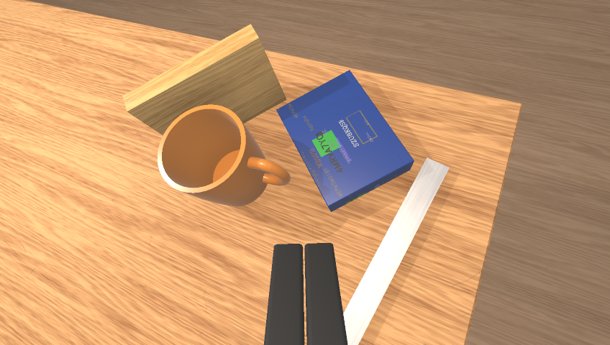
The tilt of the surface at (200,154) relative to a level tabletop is 85 degrees.
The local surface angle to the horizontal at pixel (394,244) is 0 degrees.
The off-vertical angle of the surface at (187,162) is 3 degrees.
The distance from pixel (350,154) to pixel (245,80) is 12.9 cm.
